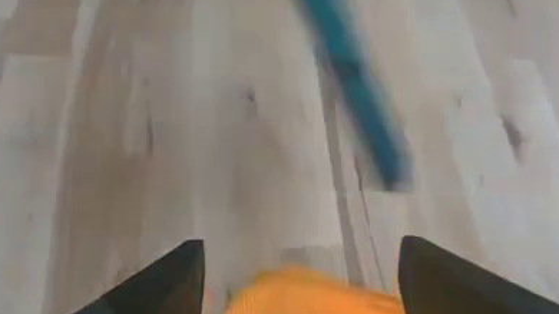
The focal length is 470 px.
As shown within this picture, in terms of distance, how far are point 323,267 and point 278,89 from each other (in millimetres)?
132

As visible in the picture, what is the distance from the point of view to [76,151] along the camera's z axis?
0.966 feet

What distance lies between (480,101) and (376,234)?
0.141 meters

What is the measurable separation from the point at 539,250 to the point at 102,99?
30.2 centimetres

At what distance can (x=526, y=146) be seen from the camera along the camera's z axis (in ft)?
1.105

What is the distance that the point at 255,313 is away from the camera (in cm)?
24.6

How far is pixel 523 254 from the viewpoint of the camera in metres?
0.295

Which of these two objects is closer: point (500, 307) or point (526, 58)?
point (500, 307)

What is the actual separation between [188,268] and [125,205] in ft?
0.689

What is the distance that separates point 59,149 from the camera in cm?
29.4

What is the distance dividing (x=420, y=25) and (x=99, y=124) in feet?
0.858

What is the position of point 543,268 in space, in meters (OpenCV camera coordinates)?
(0.163, 0.069, 0.291)

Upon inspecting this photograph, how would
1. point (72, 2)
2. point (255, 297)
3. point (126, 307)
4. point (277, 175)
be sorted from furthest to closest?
point (72, 2) > point (277, 175) > point (255, 297) > point (126, 307)

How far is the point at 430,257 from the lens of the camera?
9.3 cm

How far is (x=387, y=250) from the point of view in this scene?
28.6 centimetres

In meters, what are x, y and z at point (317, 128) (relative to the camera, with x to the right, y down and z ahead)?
(0.026, -0.019, 0.325)

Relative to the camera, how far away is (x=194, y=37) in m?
0.354

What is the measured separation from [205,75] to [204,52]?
2.2cm

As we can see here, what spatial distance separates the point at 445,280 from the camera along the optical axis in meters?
0.085

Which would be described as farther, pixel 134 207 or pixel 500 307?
pixel 134 207

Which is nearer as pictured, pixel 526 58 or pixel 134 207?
pixel 134 207

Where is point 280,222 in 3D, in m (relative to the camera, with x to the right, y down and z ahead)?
(0.000, 0.041, 0.287)

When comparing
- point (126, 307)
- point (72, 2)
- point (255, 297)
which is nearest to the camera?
point (126, 307)
